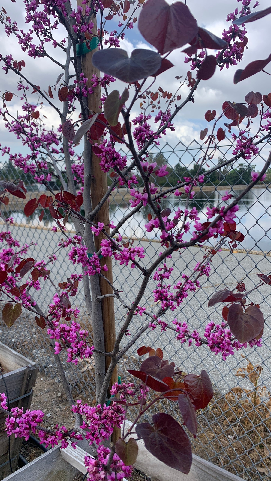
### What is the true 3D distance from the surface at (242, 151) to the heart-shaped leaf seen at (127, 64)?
18.2 inches

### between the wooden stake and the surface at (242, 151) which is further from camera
the wooden stake

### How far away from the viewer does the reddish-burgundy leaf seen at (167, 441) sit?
19.2 inches

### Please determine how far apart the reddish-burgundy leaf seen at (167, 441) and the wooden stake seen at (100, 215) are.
26.6 inches

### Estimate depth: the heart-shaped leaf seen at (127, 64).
15.4 inches

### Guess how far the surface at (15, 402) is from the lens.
46.5 inches

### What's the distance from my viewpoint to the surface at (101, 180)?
40.0 inches

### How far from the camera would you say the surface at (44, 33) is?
41.0 inches

